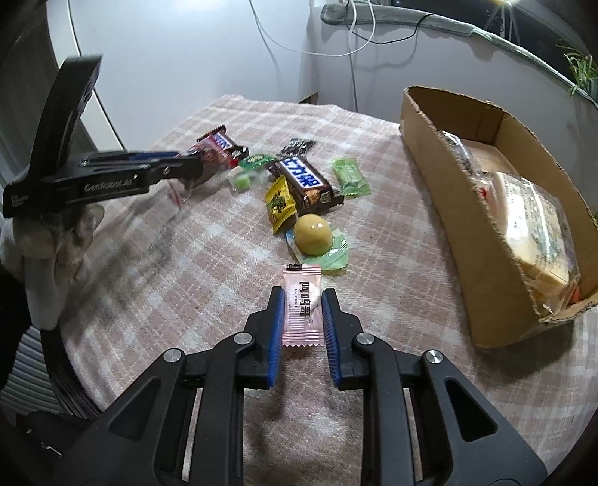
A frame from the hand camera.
would the yellowish egg-shaped sweet be more than 6 cm across
[1] Yes [2] No
Answer:
[2]
Please determine how far apart the box at pixel (458, 112) and the pink sachet at pixel (304, 329) are.
[1] 14.8 cm [2] 7.4 cm [3] 29.4 cm
Answer:
[3]
